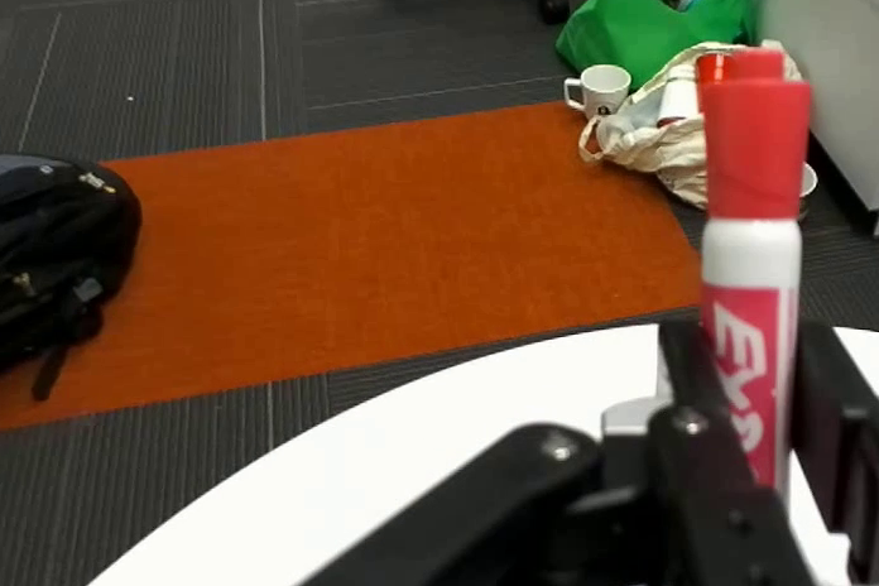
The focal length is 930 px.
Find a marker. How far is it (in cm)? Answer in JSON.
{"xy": [754, 104], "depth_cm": 15.0}
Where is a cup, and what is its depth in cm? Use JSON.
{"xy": [603, 82], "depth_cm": 171.3}
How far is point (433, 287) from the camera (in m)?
1.47
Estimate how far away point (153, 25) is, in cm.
201.3
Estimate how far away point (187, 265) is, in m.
1.49
